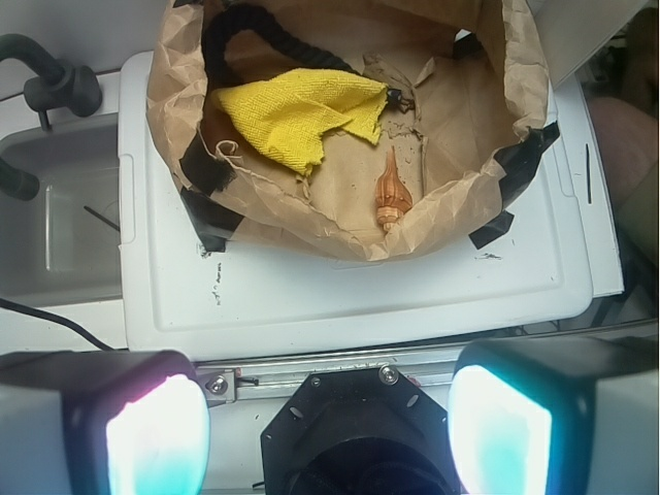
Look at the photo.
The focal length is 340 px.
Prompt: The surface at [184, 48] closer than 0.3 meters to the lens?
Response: yes

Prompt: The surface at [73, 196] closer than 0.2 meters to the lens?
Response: no

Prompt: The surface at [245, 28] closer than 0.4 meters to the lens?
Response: yes

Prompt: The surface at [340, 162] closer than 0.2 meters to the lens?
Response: no

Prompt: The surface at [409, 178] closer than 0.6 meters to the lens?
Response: yes

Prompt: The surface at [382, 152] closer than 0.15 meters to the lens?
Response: no

